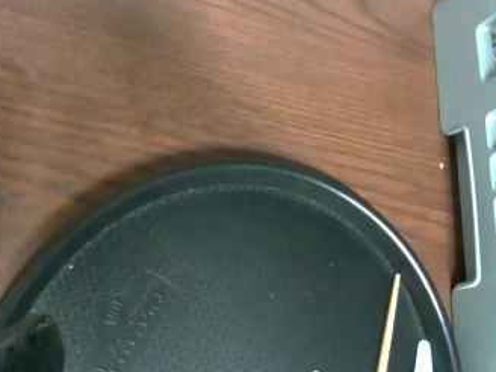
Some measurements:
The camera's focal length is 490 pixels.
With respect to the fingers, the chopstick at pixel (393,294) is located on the right.
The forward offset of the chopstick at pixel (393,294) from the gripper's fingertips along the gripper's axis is 10.2 inches.
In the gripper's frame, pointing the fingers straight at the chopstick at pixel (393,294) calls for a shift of 3.3 inches to the right and 8.4 inches down.
